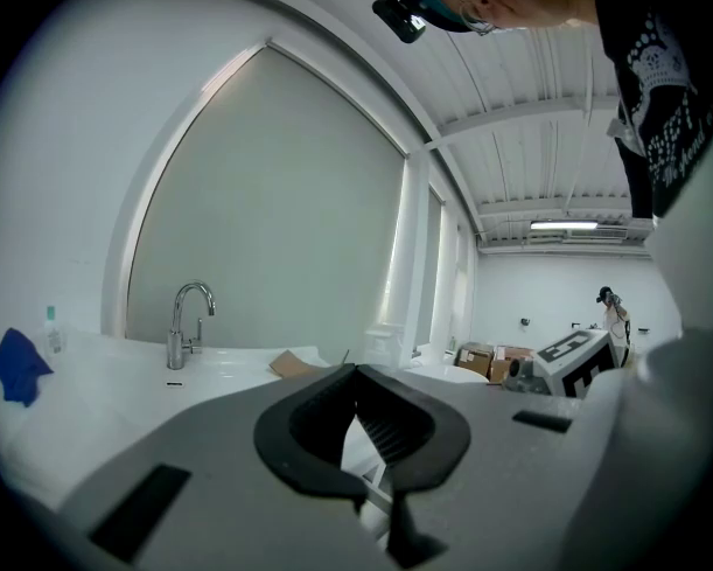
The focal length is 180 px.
The photo places the point at <225, 361> at a depth of 0.461 metres.
The camera is separated from the point at <361, 264> by 1.195 metres.
Of the point at <418, 248> and the point at <301, 166>, the more remote from the camera is the point at <418, 248>.
Looking at the point at <357, 298> and the point at <233, 290>, what sits nearer the lens is the point at <233, 290>.
The z-distance from the camera to the point at <370, 285> is 1.288 metres.
The point at <361, 264> lies at a distance from the point at <301, 166> of about 0.711 metres.
